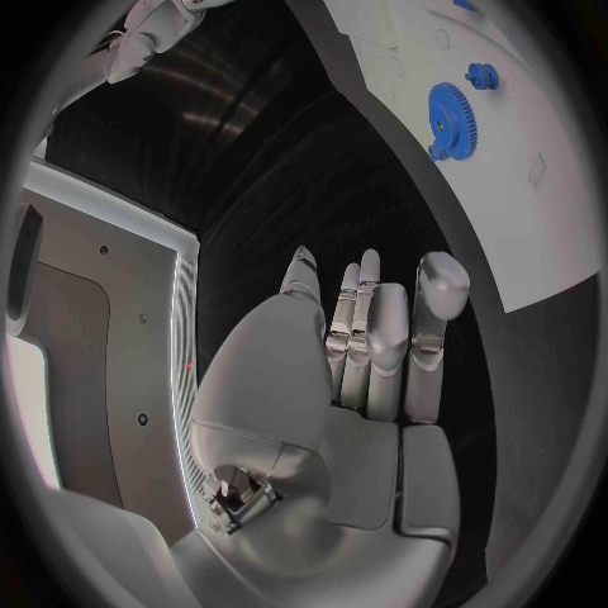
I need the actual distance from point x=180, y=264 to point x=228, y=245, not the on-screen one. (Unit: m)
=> The distance is about 0.698 meters.
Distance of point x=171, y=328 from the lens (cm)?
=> 124.5 centimeters from the camera.
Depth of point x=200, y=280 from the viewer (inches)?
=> Looks like 57.1 inches.
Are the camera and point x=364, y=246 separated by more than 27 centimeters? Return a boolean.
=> True
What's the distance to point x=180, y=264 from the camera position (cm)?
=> About 138.4 centimeters from the camera.
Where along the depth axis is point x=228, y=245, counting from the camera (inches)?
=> Point x=228, y=245 sits about 44.5 inches away.
